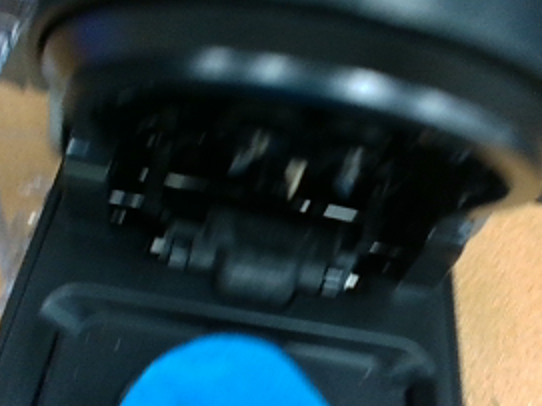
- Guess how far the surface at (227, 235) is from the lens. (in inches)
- Roughly 5.5 inches from the viewpoint.
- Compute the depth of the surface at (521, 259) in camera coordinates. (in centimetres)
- 53.9 centimetres or so.
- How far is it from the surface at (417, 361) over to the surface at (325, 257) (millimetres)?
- approx 47 millimetres
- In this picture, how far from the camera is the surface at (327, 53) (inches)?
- 3.1 inches.
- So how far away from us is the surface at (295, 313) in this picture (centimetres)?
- Its depth is about 16.6 centimetres.
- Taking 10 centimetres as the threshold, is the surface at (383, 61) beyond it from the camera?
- no
